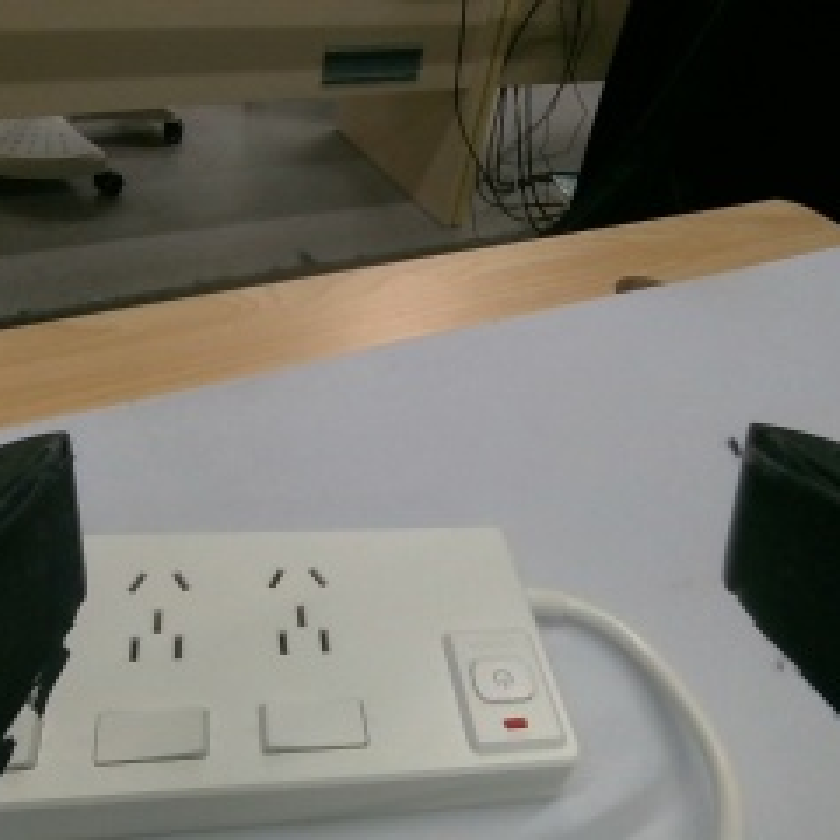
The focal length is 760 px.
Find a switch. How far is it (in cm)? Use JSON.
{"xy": [148, 733], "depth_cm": 20.5}
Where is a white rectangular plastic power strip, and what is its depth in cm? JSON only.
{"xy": [306, 677], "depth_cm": 22.4}
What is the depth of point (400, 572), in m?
0.256
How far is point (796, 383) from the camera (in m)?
0.408
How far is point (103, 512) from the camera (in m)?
0.292
